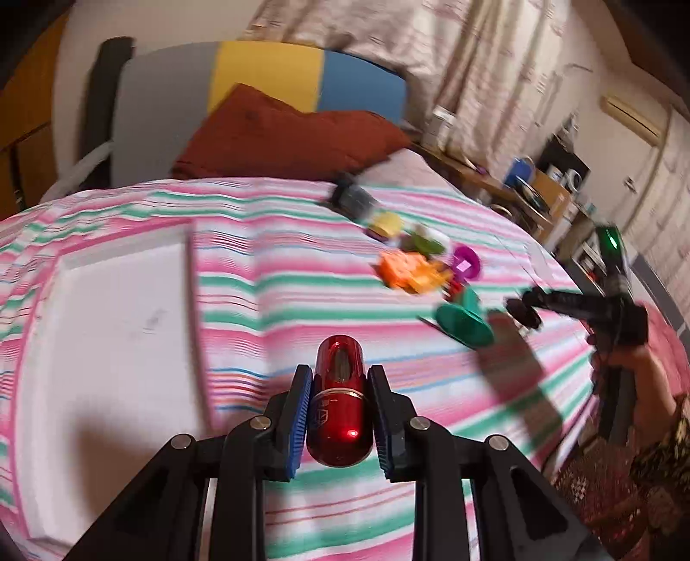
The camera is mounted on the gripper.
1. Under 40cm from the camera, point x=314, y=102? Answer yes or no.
No.
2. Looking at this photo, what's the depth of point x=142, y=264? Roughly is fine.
22cm.
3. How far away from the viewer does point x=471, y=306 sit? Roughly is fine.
26cm.
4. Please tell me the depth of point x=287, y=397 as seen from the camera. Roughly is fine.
9cm.
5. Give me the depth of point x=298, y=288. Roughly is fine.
26cm.
